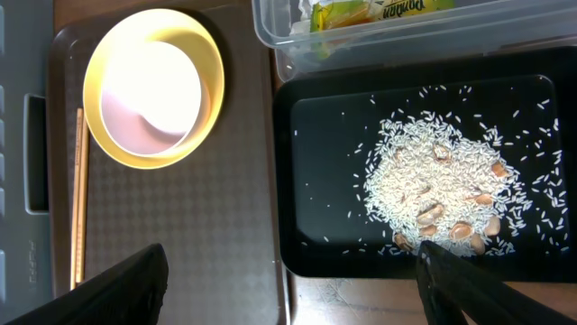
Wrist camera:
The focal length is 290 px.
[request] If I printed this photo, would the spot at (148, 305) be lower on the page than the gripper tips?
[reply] Yes.
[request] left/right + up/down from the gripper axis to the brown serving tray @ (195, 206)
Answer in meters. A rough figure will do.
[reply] Shift 0.11 meters left and 0.12 meters down.
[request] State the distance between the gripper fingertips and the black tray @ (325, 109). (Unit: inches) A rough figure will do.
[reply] The black tray @ (325, 109) is 9 inches away.
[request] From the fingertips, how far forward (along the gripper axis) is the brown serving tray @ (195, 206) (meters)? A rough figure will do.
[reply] Roughly 0.21 meters.
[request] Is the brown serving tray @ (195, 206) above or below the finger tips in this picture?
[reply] The brown serving tray @ (195, 206) appears above the finger tips in the picture.
